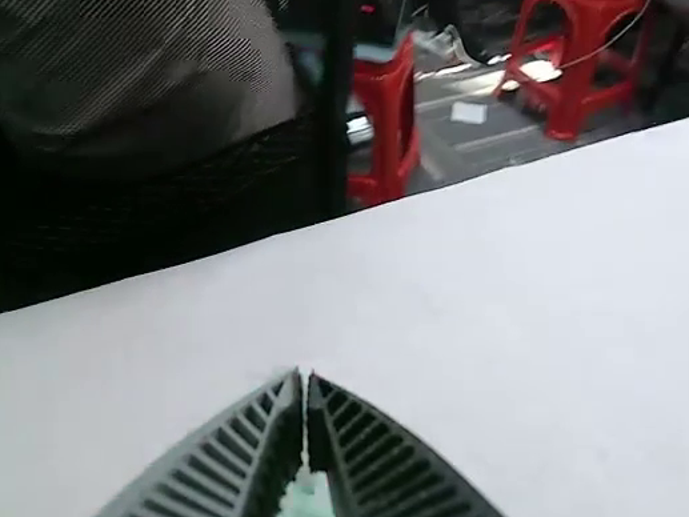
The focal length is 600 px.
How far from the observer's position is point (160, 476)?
3.85 inches

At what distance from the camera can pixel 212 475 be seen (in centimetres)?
9.9

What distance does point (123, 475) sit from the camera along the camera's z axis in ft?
1.08

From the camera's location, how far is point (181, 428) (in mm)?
347

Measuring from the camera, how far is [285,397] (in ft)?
0.40

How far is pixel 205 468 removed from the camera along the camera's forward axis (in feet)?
0.33

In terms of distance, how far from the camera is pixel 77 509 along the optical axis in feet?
1.05

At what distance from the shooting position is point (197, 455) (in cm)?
10.3
